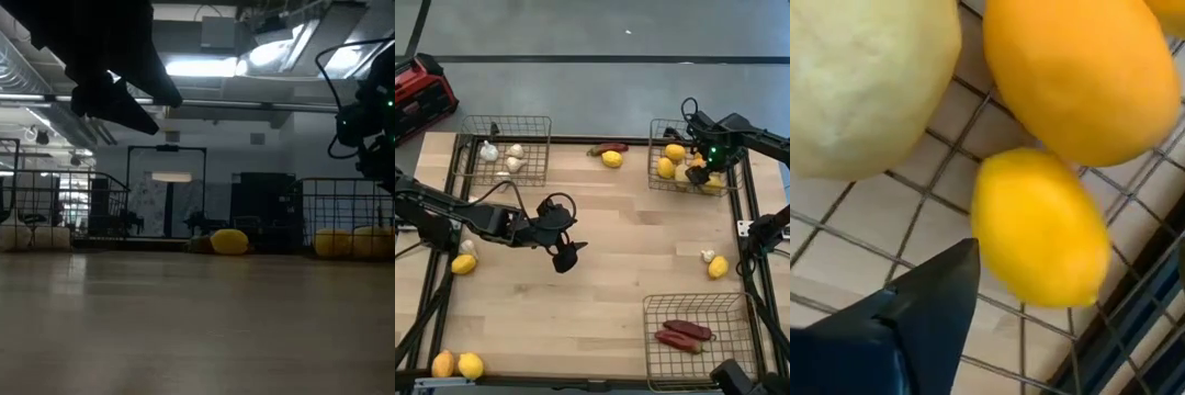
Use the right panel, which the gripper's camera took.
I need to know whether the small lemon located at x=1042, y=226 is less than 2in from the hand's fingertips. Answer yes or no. Yes.
